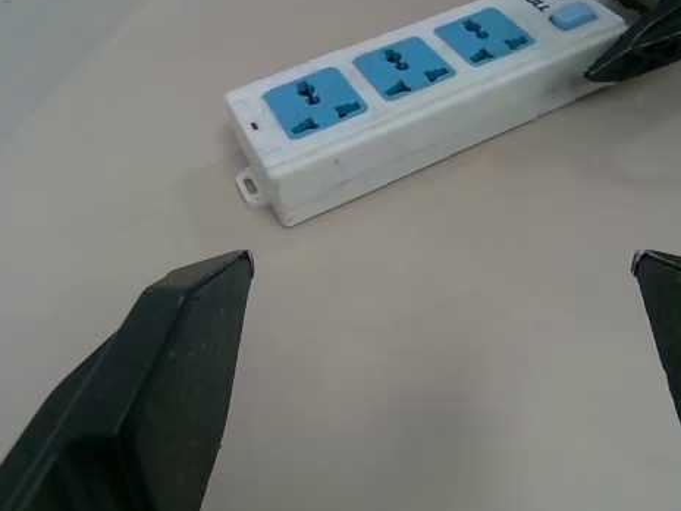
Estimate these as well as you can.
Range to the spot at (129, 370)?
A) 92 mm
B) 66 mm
B
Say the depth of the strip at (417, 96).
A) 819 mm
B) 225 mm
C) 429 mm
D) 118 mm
B
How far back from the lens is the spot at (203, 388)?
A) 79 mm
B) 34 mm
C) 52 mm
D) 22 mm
A
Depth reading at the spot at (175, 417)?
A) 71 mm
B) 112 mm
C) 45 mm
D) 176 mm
A
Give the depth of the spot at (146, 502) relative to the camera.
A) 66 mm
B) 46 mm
A
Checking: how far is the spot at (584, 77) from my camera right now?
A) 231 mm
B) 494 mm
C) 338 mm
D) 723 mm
A
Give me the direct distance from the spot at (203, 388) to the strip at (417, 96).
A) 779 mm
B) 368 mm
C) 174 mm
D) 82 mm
C
